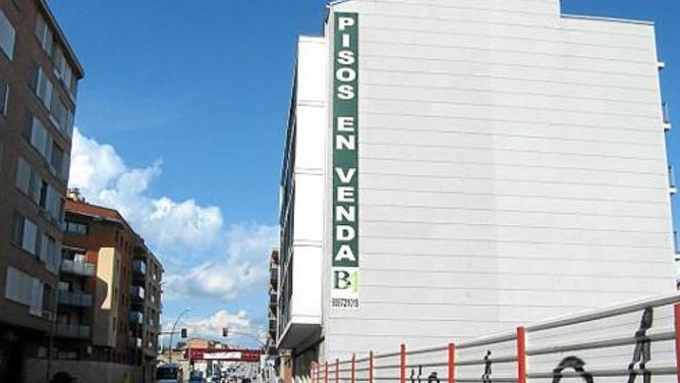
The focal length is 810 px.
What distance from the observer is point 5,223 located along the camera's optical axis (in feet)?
137

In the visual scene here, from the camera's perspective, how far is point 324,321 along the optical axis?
33219mm

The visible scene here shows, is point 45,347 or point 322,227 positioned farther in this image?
point 45,347

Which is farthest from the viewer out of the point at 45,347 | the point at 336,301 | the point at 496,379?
the point at 45,347

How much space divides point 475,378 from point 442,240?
24.7 metres

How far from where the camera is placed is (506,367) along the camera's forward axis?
763 cm

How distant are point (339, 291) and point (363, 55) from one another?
10.1 meters

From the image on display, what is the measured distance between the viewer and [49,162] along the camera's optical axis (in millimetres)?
49897

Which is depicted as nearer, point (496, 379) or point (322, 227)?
point (496, 379)

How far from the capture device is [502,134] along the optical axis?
3456cm

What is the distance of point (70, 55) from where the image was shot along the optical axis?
2130 inches

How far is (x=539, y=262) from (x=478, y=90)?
7.70 m

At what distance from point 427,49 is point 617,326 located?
30.3 m

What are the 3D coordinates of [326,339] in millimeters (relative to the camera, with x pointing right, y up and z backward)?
(-546, -5863, -31941)

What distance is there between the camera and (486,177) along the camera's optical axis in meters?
34.0

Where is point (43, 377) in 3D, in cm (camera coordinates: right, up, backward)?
(-2471, -1547, -6642)

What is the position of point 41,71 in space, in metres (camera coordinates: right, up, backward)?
(-17.82, 7.14, -47.56)

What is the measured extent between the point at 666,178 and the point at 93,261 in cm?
5735

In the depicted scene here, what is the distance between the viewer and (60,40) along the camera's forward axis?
5140 cm

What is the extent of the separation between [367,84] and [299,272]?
8420 mm

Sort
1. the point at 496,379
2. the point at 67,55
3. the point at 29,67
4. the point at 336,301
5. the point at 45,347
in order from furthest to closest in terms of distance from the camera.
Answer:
1. the point at 45,347
2. the point at 67,55
3. the point at 29,67
4. the point at 336,301
5. the point at 496,379

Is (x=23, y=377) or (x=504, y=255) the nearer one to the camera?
(x=504, y=255)

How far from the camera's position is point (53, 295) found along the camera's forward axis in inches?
2000
